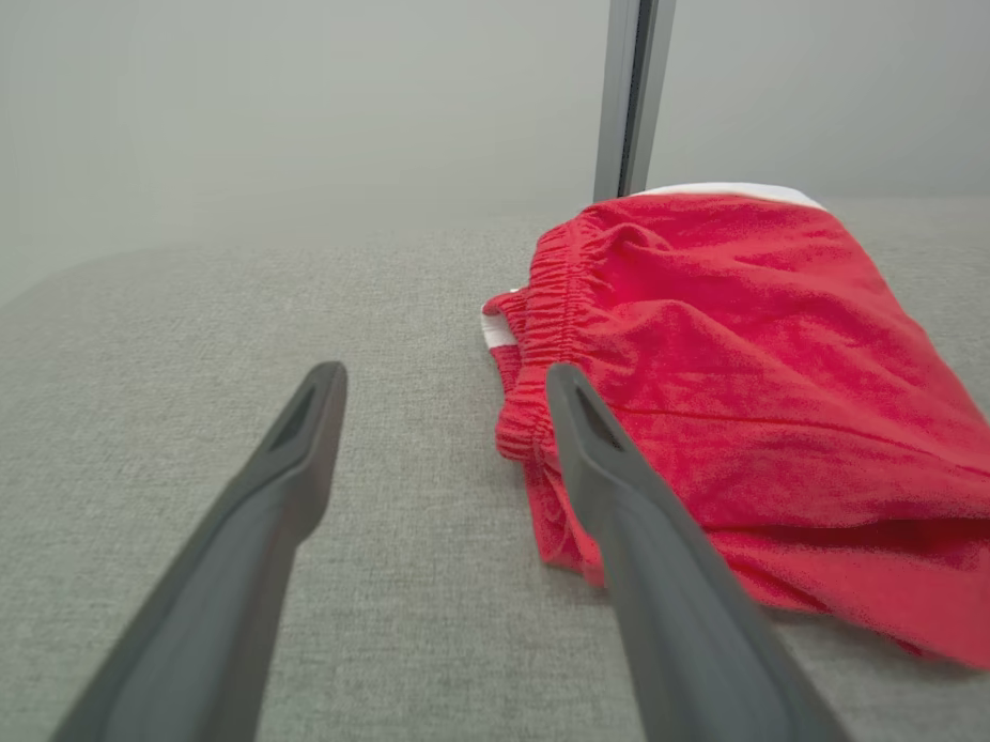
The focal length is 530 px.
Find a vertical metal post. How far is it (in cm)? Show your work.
Pixel: (625, 43)
Endpoints: (603, 83), (660, 88)
Apparent size = sqrt((660 - 603)**2 + (88 - 83)**2) = 57 px
True size ~ 6.6 cm
Depth = focal length * true size / apparent size = 530 * 6.6 / 57 = 61.4 cm
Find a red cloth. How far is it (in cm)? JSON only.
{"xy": [887, 521], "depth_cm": 13.3}
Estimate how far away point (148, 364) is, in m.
0.26
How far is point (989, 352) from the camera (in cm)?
21.5
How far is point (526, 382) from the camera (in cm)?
17.0
